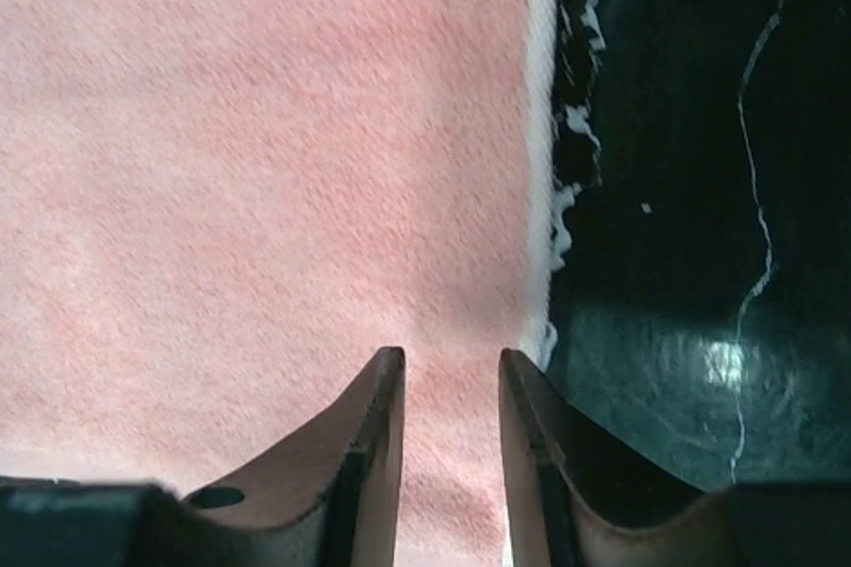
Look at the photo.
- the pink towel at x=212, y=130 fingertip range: 0.087 m
